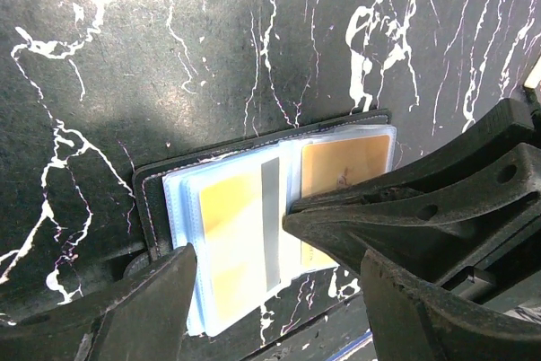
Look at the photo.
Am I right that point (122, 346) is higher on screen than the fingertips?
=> no
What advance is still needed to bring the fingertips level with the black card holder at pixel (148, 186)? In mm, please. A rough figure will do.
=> about 22 mm
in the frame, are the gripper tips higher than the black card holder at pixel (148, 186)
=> no
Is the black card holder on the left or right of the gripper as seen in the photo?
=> left
